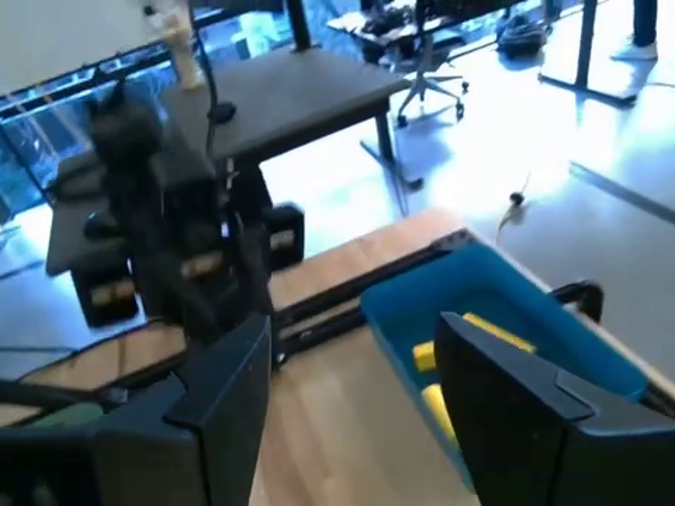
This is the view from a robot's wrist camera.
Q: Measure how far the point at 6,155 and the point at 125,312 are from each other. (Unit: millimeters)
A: About 3360 millimeters.
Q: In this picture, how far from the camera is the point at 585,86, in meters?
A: About 3.039 meters.
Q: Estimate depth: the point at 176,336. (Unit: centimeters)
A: About 68.2 centimeters.
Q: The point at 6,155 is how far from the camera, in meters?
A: About 2.913 meters.
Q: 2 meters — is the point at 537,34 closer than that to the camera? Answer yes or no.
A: No.
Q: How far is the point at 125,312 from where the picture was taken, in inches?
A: About 13.7 inches.
